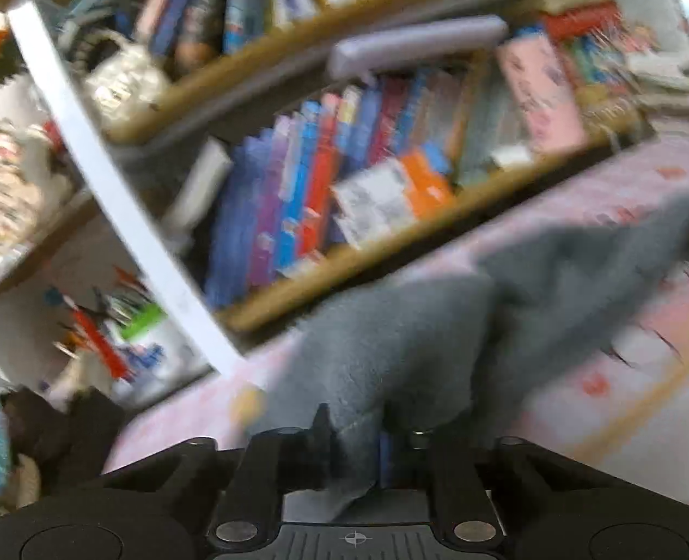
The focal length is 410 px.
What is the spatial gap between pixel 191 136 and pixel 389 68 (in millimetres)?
293

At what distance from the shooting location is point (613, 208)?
36.3 centimetres

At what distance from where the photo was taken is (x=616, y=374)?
7.73 inches

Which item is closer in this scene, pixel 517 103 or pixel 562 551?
pixel 562 551

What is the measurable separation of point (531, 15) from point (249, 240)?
0.593 m

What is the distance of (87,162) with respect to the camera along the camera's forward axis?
15.48 inches

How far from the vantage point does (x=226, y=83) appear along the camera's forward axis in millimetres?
473

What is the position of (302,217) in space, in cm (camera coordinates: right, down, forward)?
(-5.7, -8.4, 53.9)

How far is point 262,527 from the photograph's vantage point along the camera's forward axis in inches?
2.26

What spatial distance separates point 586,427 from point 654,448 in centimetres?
4.5

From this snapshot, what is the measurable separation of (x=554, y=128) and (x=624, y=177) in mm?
116

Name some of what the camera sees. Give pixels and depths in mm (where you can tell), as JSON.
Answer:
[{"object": "grey garment", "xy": [411, 341]}, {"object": "pink checked desk", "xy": [629, 199], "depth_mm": 360}]

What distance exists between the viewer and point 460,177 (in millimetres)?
542

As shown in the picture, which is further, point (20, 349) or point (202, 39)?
point (20, 349)

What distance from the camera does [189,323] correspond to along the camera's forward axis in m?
0.470

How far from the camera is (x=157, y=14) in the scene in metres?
0.410

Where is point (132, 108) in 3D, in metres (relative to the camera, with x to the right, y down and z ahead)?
(-0.252, -0.209, 0.405)

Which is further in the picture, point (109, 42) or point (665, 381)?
point (109, 42)
